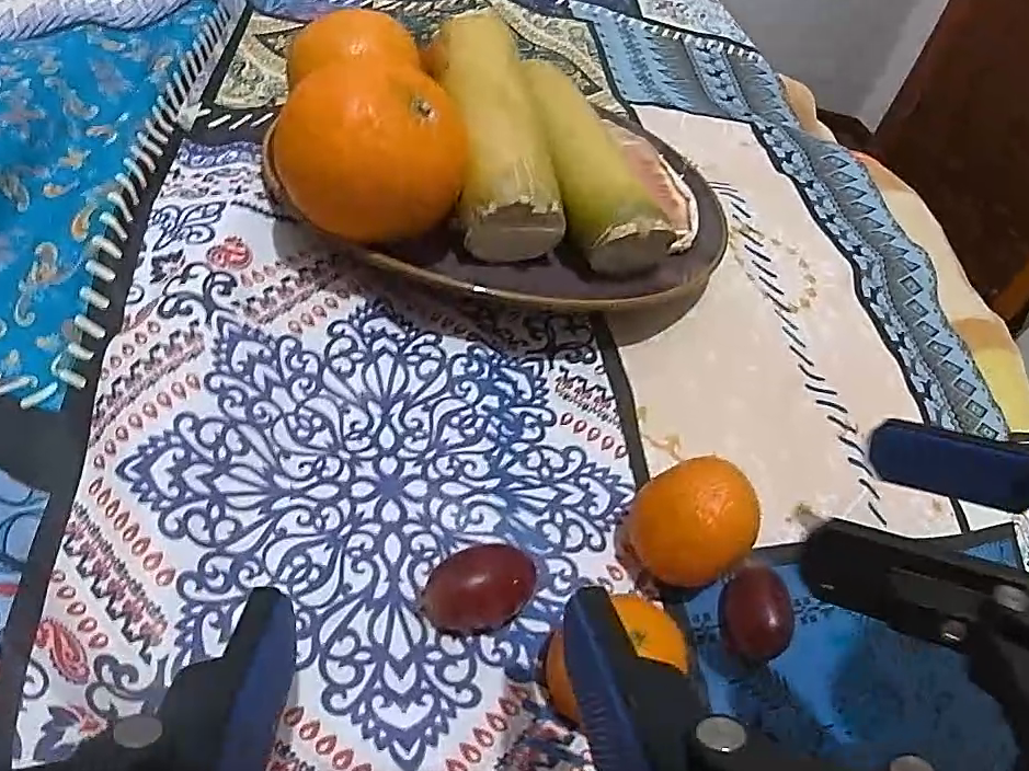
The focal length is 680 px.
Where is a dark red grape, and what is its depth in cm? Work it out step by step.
Location: (476, 588)
Edges: (419, 598), (536, 579)
Span in pixels = √((536 − 419)² + (598 − 579)²) = 119 px
Actual span ≈ 2.9 cm
Distance from the camera = focal length × actual span / span in pixels = 680 × 2.9 / 119 = 16.6 cm
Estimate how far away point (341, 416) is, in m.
0.195
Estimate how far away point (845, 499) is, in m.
0.211
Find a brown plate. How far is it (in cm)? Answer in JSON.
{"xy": [695, 198], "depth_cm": 26.6}
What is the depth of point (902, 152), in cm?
164.8
